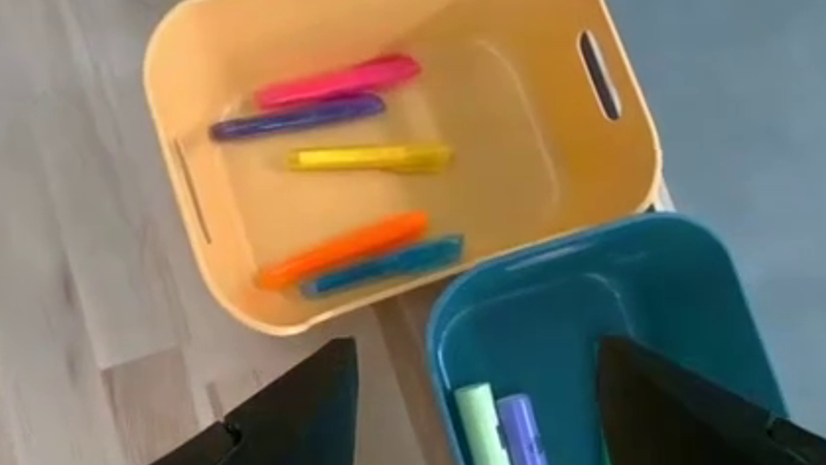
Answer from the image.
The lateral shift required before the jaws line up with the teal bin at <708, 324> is 12.6 centimetres right.
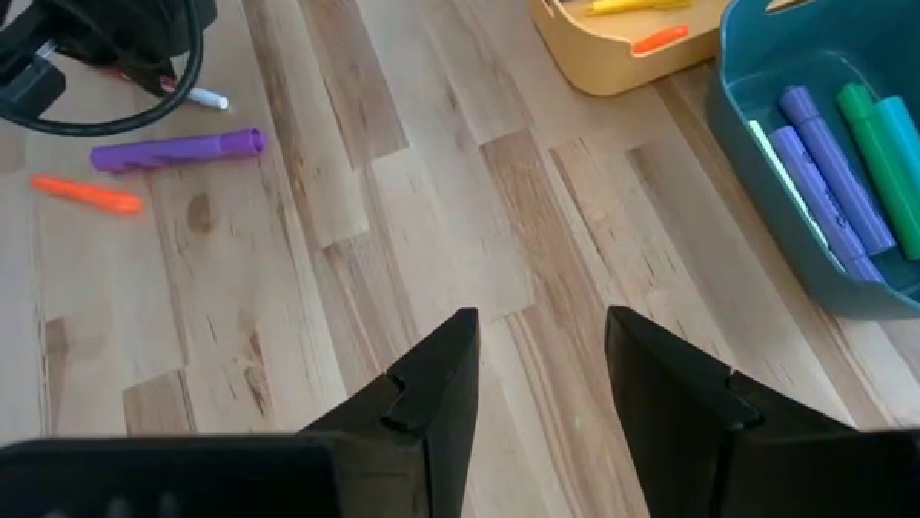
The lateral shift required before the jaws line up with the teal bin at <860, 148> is 22.4 centimetres right.
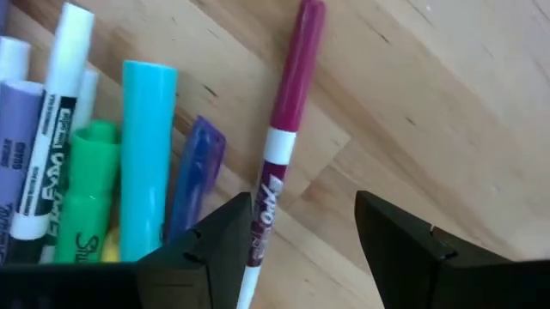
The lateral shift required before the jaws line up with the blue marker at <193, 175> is 4.5 centimetres left.
